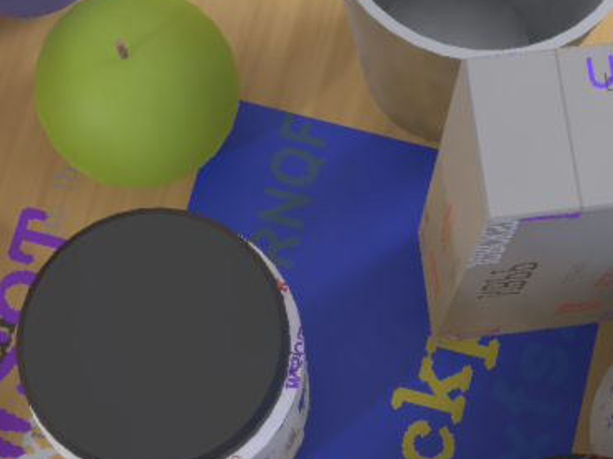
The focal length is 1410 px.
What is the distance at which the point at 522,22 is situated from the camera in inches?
18.74

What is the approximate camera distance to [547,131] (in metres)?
0.299

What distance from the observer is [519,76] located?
0.302 meters

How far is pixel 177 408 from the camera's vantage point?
321mm

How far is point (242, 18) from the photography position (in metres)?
0.484

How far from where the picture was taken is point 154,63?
0.419 meters

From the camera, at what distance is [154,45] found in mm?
421

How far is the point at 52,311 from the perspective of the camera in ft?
1.071

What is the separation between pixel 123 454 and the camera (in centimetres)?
31.8
